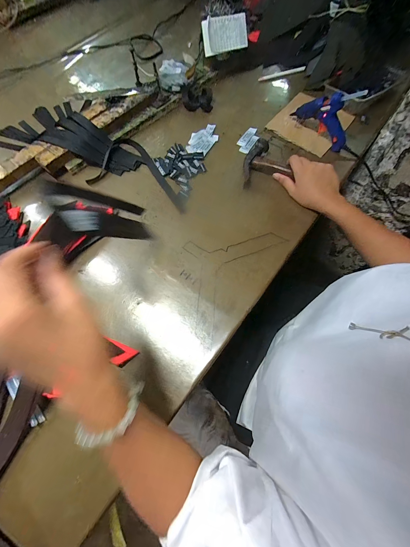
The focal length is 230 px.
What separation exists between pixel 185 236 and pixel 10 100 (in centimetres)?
61.7

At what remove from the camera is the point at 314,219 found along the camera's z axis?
0.47m

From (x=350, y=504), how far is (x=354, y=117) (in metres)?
0.73

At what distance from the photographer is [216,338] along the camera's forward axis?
380mm

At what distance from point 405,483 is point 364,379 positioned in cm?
6.7

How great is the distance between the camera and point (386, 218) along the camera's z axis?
1.981 feet

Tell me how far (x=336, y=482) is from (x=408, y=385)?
0.269ft

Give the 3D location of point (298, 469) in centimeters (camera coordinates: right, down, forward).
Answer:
(7.4, 15.4, 18.5)

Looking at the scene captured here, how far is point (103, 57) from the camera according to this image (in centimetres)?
72.9

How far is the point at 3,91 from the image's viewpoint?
620mm

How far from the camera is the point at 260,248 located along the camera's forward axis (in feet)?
1.45

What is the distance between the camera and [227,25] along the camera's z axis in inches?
22.27

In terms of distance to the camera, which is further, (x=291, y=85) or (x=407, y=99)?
(x=291, y=85)

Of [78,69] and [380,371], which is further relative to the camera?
[78,69]

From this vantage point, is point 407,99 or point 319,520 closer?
point 319,520

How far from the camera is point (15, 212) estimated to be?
1.517 ft

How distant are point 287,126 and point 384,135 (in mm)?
223

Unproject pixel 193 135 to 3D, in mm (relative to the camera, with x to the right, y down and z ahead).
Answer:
(-27, -329, 557)

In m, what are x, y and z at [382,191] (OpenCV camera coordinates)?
(0.425, -0.197, 0.562)

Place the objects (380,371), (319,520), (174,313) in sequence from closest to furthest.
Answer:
(319,520), (380,371), (174,313)

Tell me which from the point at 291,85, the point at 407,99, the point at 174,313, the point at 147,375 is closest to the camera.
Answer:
the point at 147,375

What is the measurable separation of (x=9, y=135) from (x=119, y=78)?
1.296 feet

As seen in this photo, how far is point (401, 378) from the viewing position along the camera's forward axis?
0.562ft
